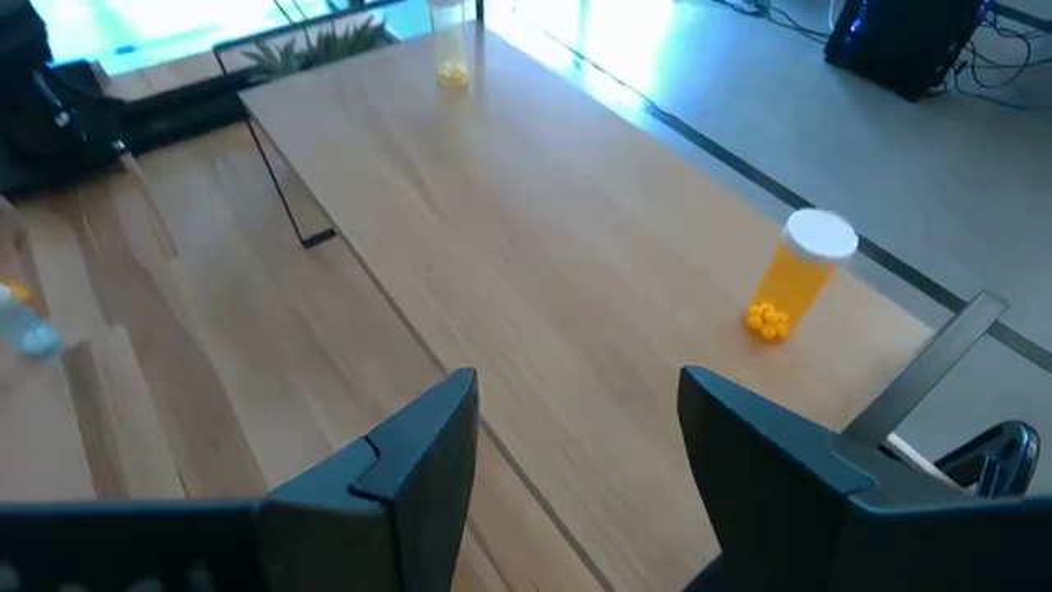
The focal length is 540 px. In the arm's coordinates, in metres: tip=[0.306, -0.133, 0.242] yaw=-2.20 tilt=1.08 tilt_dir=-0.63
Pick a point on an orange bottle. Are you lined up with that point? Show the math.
Orange bottle: at (794, 270)
Going straight down, the gripper lands at: (565, 547)
Gap right in the picture: about 0.092 m
Gap up in the picture: about 0.091 m
Picture right, in the arm's axes = (cos(yaw), sin(yaw)) = (cos(-2.20), sin(-2.20)) = (-0.589, -0.808)
Picture up, in the arm's axes = (-sin(yaw), cos(yaw)) = (0.808, -0.589)
Move = gap right * picture right + gap up * picture up = 0.092 * (-0.589, -0.808) + 0.091 * (0.808, -0.589) = (0.019, -0.128) m
Goal = tip + move = (0.306, -0.133) + (0.019, -0.128) = (0.325, -0.261) m
Length of the move = sqrt(0.019^2 + (-0.128)^2) = 0.129 m
Lined up (within 0.02 m)? 0.129 >= 0.02, so no
